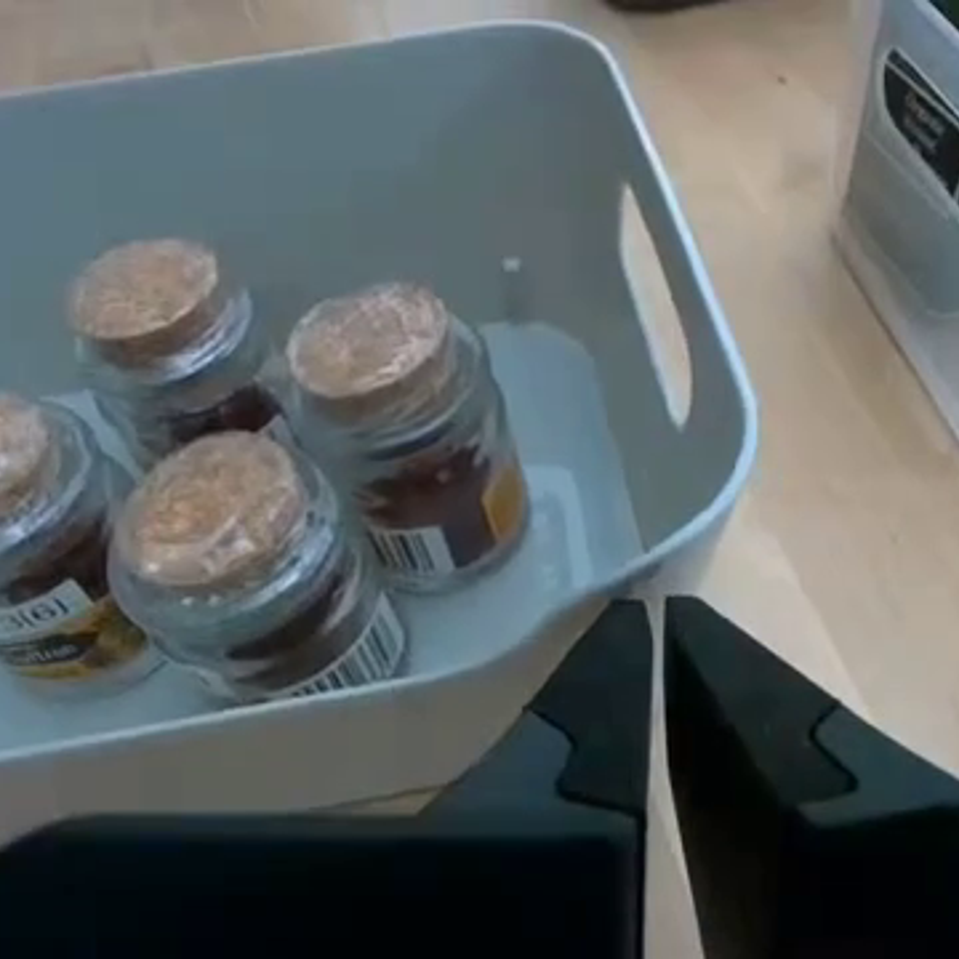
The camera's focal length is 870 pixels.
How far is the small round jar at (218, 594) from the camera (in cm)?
13.2
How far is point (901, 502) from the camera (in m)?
0.202
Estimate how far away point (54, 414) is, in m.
0.158
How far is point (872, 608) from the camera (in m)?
0.186
